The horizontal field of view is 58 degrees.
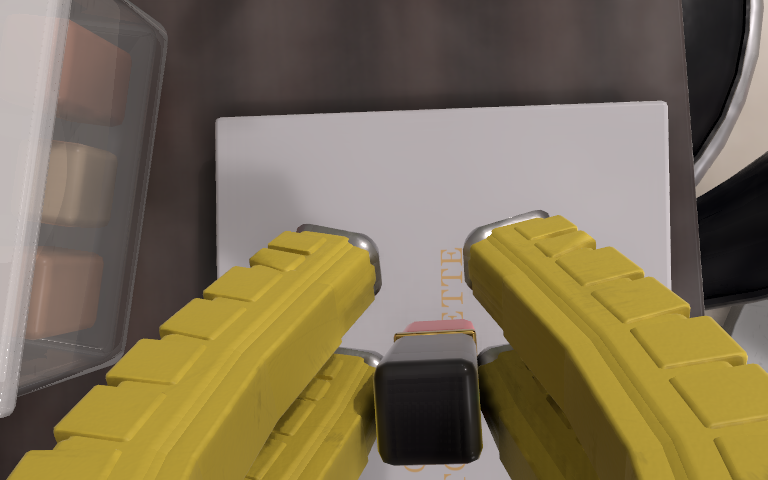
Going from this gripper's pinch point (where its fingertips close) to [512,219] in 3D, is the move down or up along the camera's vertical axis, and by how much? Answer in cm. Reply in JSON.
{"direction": "up", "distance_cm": 2.2}

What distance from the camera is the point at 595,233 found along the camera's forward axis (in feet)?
0.762

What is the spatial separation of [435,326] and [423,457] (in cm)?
5.8

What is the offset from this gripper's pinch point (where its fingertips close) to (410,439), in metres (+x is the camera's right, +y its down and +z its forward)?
(-0.004, 0.020, -0.017)

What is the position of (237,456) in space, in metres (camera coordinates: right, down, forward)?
(-0.021, 0.031, 0.097)

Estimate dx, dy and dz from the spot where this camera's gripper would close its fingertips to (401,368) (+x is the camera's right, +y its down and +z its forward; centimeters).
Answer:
(-0.6, 0.7, -1.6)

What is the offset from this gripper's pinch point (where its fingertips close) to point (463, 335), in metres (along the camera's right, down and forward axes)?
(0.010, 0.005, 0.017)

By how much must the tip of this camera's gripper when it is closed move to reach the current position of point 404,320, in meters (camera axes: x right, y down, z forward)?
(-0.002, 0.010, 0.094)

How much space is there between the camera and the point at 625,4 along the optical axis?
0.815 feet

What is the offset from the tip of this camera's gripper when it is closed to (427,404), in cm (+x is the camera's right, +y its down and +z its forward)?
(-0.1, 1.3, -1.8)

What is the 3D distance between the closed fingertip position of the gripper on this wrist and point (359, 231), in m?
0.100

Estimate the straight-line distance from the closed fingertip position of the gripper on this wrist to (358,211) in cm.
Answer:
10.2

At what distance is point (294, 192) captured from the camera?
24.5cm

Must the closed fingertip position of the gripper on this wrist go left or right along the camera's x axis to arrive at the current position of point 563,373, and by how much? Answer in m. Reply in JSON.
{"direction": "right", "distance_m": 0.017}

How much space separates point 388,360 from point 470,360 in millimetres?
16

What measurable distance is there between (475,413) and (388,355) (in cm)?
2.3

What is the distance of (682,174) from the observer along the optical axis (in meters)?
0.245

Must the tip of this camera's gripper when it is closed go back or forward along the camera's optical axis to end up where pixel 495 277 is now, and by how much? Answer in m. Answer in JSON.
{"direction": "back", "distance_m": 0.024}

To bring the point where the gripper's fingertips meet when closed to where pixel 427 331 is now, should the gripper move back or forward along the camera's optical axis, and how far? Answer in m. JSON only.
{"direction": "forward", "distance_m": 0.026}

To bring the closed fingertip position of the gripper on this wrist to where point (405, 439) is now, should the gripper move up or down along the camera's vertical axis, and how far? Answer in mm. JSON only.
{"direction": "down", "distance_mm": 20}
